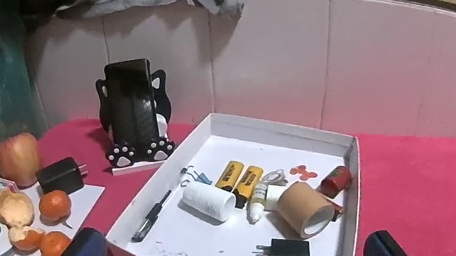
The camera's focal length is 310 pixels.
Operator: The cardboard tube at (307,211): how wide? Tell me briefly.
Robot: 4.8 centimeters wide.
Operator: How far does the cardboard tube at (307,211) lie from the point of view of this shot? Tell me briefly.
Robot: 33.0 centimeters.
Operator: what's the real distance the white tray at (188,250) to the cardboard tube at (307,211)
Tell me briefly.
Robot: Around 14.0 centimeters.
Operator: depth from camera for the white tray at (188,250)
Answer in a sentence.
Robot: It's roughly 33.9 centimeters from the lens.
